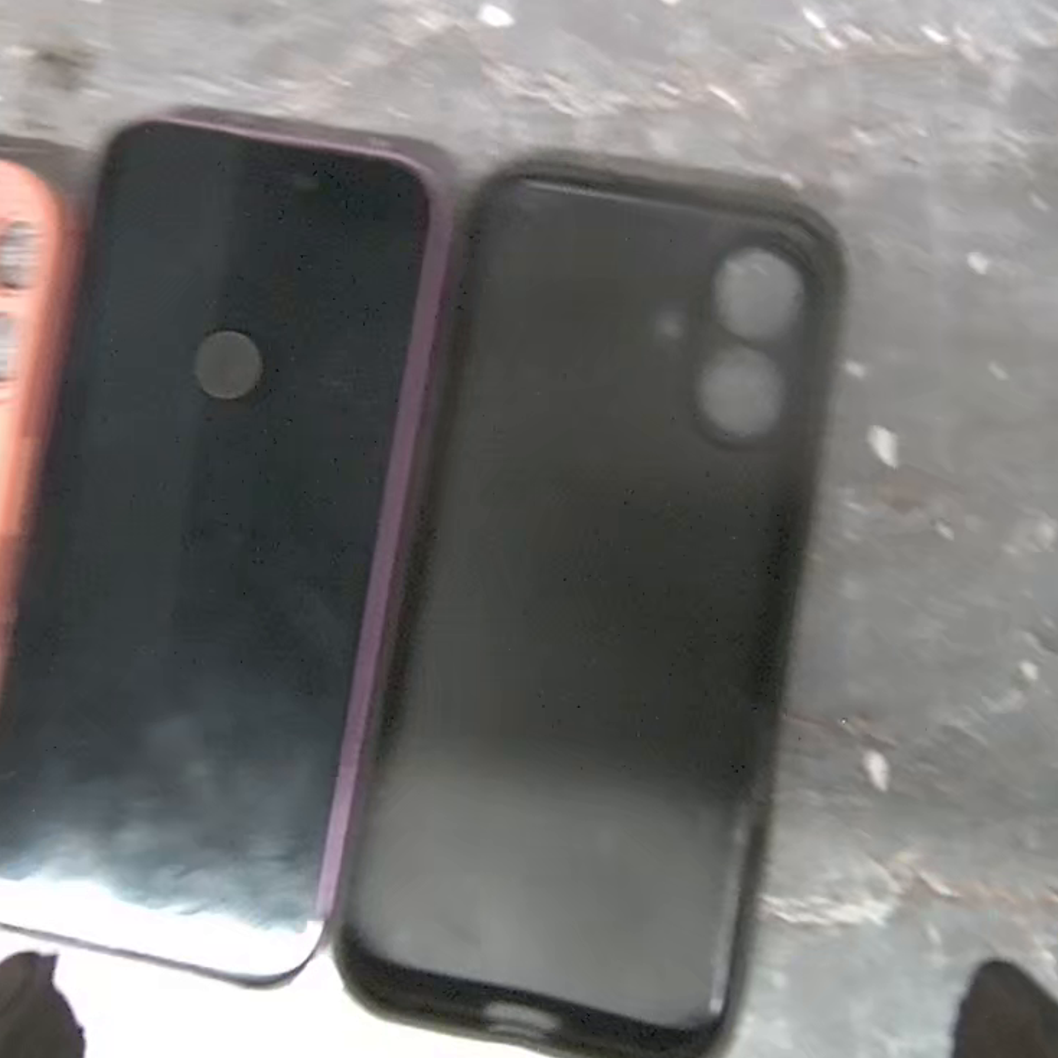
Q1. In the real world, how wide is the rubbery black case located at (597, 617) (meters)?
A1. 0.07 m

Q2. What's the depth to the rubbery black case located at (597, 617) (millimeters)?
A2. I'd estimate 185 mm.

